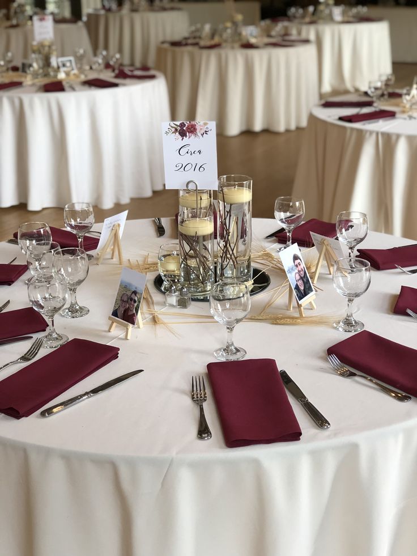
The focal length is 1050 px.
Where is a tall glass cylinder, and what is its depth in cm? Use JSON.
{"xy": [234, 227], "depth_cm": 221.6}
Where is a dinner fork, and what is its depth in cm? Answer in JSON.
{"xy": [351, 373], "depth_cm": 196.8}
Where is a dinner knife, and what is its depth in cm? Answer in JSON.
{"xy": [87, 394], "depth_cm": 190.7}
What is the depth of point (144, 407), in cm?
187.4
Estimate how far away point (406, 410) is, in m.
1.859
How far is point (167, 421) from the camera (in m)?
1.835
